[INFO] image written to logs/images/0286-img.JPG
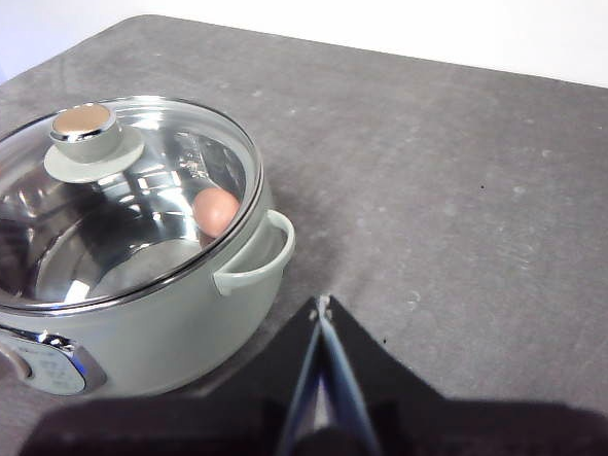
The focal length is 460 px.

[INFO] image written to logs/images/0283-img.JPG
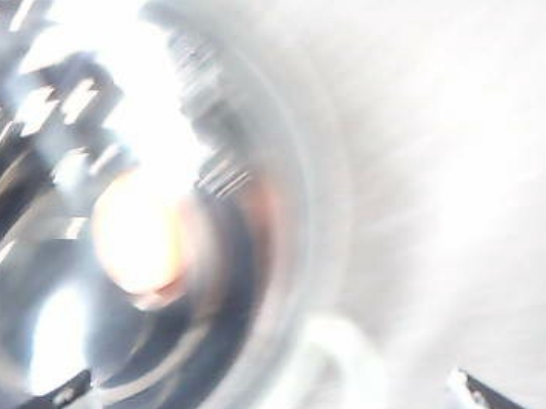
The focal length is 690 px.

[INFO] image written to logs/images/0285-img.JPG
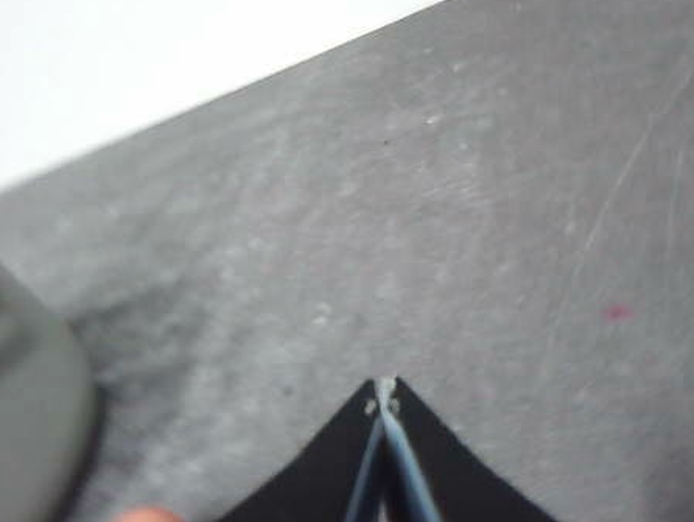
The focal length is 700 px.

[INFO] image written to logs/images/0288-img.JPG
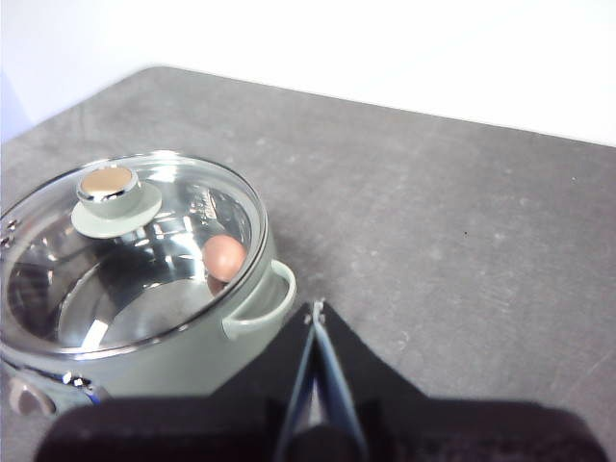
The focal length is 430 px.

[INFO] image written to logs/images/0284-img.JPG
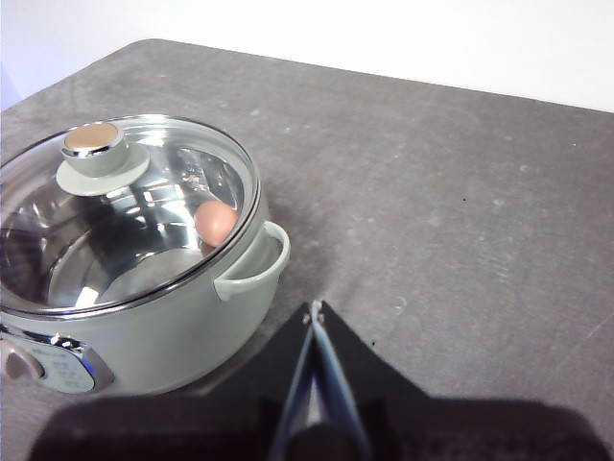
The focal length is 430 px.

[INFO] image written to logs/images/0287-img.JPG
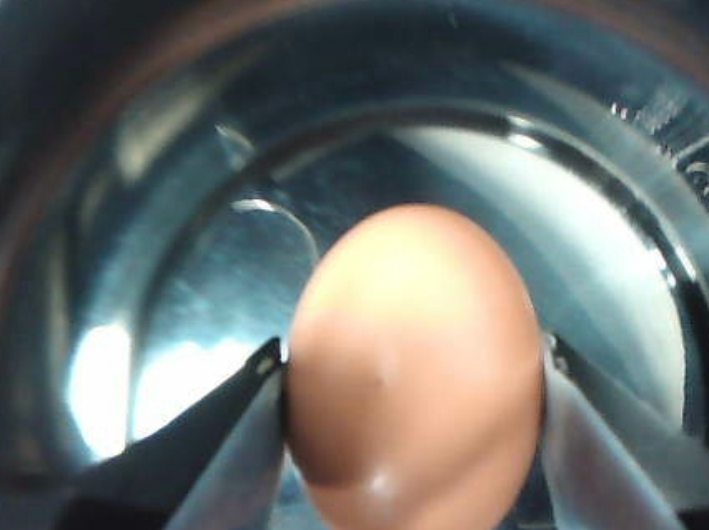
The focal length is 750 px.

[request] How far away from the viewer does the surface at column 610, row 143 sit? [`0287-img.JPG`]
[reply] around 16.9 cm
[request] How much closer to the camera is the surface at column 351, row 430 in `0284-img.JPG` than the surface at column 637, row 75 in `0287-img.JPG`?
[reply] 7.3 cm
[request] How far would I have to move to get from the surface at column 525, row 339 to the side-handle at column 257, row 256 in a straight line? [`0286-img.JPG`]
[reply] around 23.9 cm
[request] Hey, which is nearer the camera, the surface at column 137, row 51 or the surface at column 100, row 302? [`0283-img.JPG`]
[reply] the surface at column 137, row 51
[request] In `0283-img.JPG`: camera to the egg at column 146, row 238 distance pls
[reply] around 38.8 cm
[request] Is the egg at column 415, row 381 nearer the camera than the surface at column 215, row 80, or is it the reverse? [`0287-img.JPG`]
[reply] the egg at column 415, row 381
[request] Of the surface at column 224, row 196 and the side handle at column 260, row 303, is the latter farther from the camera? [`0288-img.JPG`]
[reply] no
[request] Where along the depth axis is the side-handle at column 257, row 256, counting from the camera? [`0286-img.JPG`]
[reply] around 34.8 cm
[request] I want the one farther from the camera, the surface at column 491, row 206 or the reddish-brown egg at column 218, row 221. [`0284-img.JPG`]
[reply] the surface at column 491, row 206
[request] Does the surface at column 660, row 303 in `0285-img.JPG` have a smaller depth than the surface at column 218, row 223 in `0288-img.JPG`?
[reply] yes
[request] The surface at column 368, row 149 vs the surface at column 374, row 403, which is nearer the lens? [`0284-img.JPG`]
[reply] the surface at column 374, row 403
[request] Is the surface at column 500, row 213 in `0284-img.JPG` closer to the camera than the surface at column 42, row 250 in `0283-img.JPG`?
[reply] no
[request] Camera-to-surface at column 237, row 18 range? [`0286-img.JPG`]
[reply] around 90.2 cm
